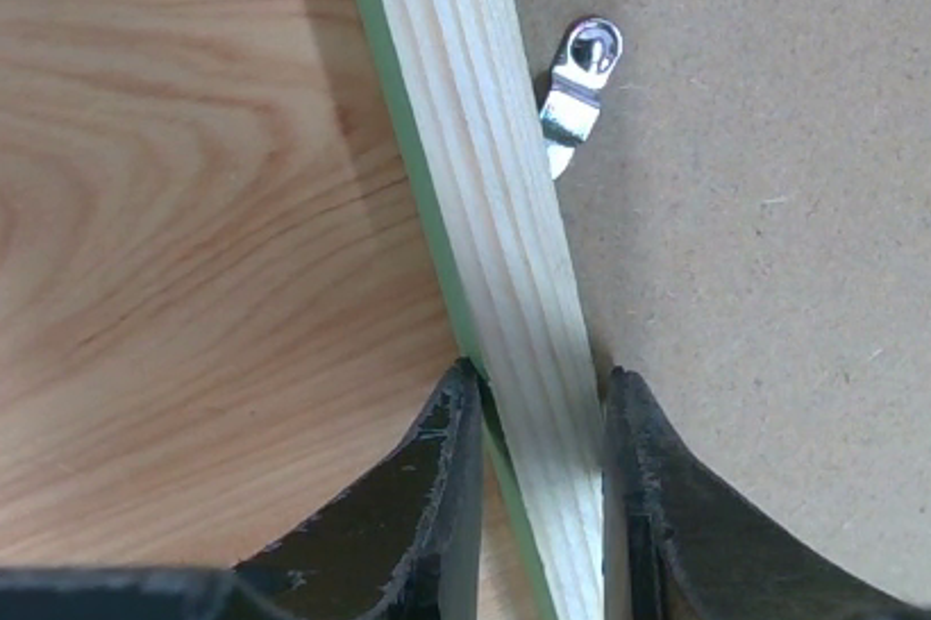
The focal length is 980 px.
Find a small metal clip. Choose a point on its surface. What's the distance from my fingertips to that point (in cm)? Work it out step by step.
Where the fingertips would meet: pixel (546, 392), depth ≈ 14.9 cm
Small metal clip: pixel (589, 53), depth ≈ 13.2 cm
Forward = object depth − fingertip depth = 13.2 − 14.9 = -1.7 cm
Right of the fingertips ≈ 0.6 cm
Down from the fingertips ≈ -4.7 cm
Total distance = √(forward² + right² + down²) = √((-1.7)² + 0.6² + (-4.7)²) = 5.0 cm
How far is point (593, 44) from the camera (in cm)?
13.2
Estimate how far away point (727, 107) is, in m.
0.142
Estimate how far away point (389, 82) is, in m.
0.126
